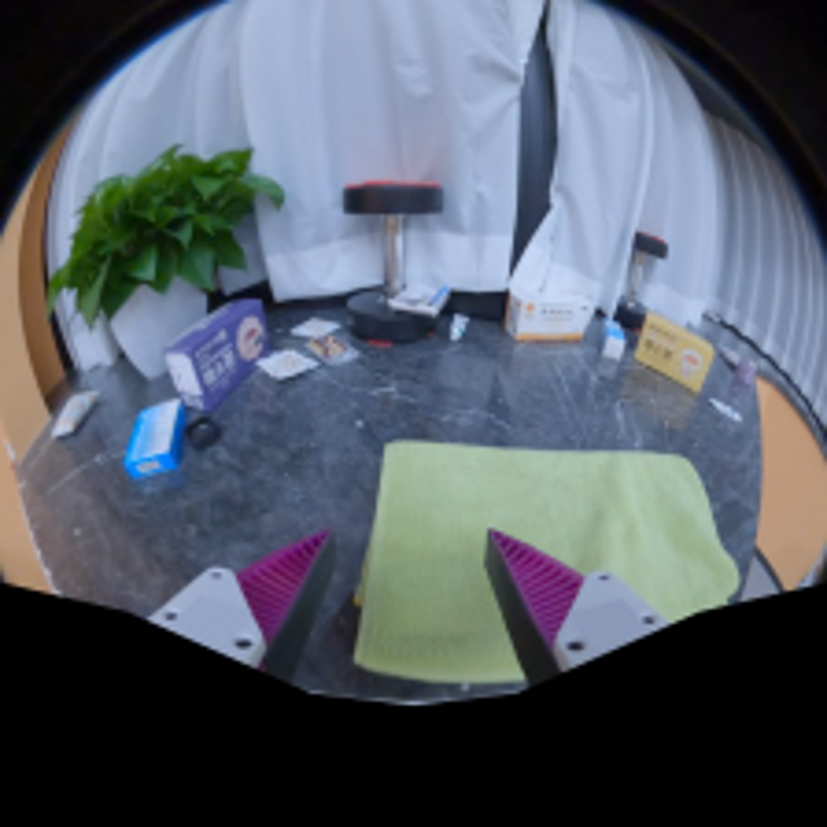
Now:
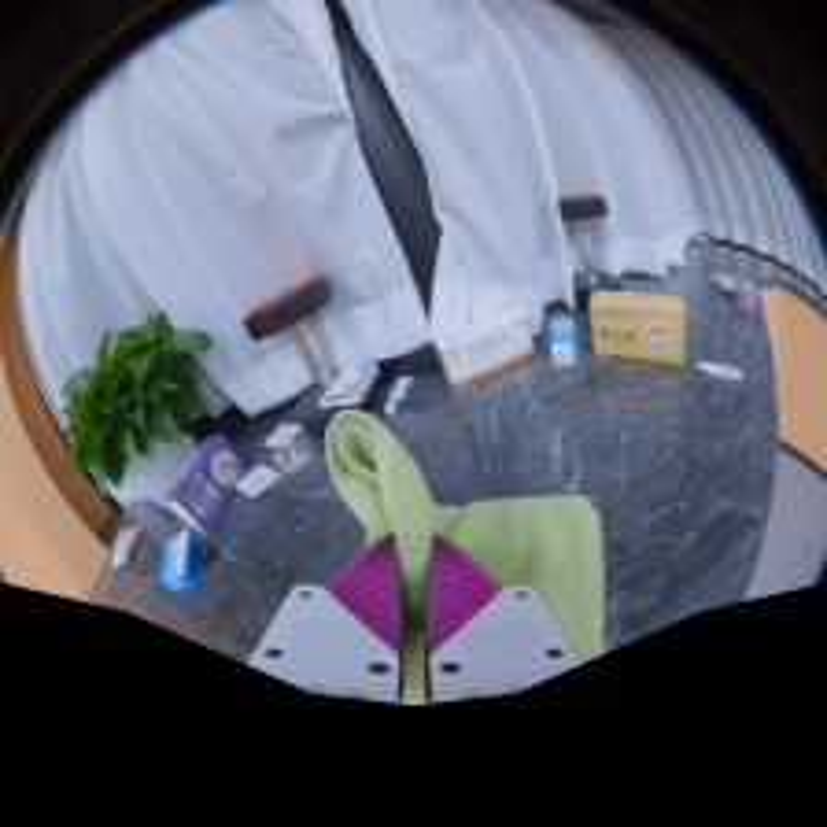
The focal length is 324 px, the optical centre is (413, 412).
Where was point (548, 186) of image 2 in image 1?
[633, 218]
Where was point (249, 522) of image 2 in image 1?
[273, 405]
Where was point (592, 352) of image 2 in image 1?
[632, 357]
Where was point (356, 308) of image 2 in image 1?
[446, 233]
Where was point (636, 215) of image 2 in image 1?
[679, 271]
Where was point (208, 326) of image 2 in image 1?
[289, 185]
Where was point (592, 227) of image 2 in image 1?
[647, 263]
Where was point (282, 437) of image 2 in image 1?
[316, 331]
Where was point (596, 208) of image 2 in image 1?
[659, 251]
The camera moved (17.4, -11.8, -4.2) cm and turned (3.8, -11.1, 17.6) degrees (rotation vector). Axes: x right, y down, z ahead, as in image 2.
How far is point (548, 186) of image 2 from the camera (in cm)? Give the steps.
Same point in image 1: (633, 218)
Lens distortion: too large to triangulate
Estimated depth ≈ 48.1 cm
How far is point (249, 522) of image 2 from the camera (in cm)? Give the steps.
Same point in image 1: (273, 405)
Lens distortion: too large to triangulate
Estimated depth ≈ 45.4 cm
